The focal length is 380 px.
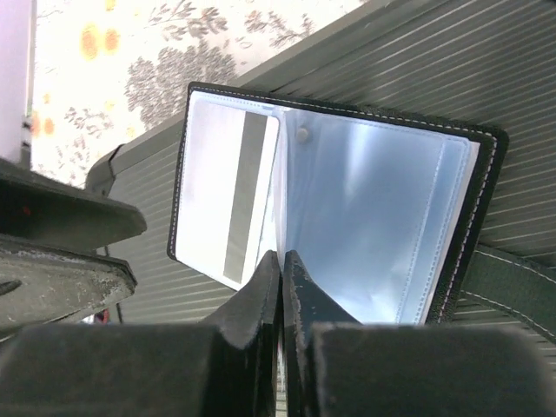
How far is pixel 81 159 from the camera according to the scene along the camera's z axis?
18.26 inches

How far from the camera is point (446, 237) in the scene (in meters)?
0.134

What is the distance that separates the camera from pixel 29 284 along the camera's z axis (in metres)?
0.127

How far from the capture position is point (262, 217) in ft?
0.574

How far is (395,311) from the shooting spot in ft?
0.476

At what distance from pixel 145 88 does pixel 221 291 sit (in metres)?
0.260

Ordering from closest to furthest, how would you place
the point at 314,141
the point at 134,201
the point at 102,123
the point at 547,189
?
the point at 547,189 → the point at 314,141 → the point at 134,201 → the point at 102,123

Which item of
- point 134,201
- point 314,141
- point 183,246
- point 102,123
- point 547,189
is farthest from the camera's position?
point 102,123

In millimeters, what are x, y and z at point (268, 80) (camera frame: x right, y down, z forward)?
(-4, -62, 183)

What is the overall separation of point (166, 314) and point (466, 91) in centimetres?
20.6

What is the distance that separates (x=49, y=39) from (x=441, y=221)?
1.736ft

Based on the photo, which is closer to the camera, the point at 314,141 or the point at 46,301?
the point at 46,301

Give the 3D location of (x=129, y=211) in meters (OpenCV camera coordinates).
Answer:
(-0.066, 0.001, 0.167)

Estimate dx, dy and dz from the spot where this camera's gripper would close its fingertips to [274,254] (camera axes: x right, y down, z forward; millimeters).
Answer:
(-3, -3, -11)

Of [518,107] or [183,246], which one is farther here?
[183,246]

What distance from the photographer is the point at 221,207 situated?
0.189m

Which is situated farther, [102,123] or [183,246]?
[102,123]

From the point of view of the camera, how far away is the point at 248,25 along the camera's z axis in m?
0.304

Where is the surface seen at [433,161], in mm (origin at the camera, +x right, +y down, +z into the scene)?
(56, -17, 134)

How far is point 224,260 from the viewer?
191mm

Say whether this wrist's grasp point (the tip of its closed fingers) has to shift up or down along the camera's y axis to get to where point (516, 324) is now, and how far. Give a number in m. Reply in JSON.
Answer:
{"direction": "down", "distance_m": 0.021}

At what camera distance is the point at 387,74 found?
0.150 meters

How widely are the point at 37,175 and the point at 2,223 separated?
0.081 feet

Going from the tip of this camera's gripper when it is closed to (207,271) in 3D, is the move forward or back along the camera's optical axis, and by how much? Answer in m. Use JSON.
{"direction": "forward", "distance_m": 0.048}

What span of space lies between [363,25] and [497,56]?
2.10 inches

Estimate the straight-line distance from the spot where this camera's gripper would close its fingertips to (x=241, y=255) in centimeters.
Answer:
4.1

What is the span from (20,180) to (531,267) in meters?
0.196
